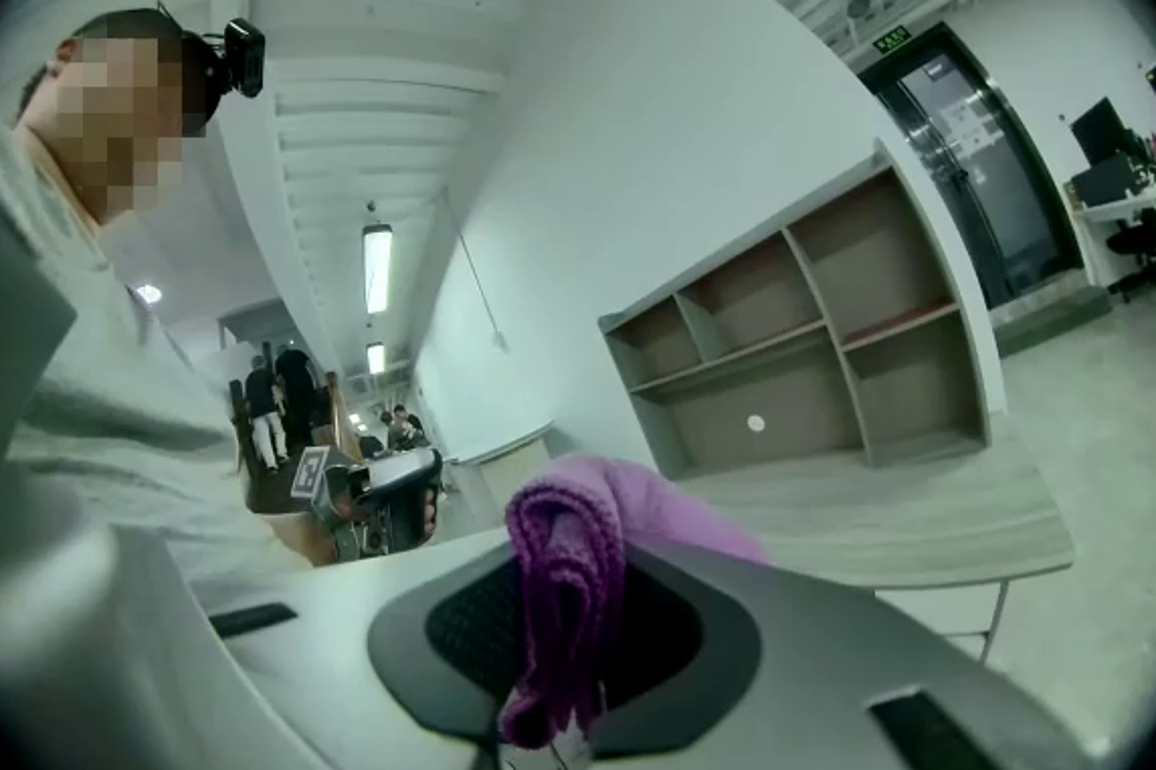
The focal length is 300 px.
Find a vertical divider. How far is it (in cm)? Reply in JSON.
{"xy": [708, 340], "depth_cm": 77.9}
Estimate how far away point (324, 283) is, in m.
2.21
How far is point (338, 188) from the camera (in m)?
1.49
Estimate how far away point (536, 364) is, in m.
1.64
